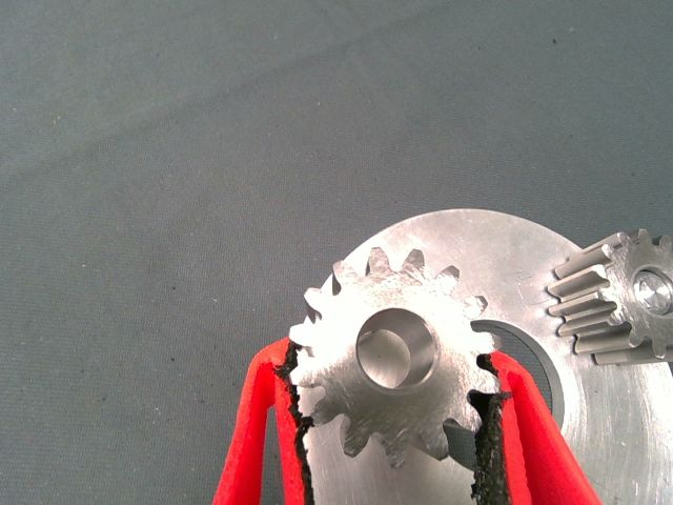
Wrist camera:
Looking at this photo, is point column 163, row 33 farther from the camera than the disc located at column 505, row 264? yes
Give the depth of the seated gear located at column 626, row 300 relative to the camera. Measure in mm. 120
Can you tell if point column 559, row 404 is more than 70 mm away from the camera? yes
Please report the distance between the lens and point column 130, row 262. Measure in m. 0.14
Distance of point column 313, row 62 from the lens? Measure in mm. 176
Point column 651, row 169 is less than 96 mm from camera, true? no
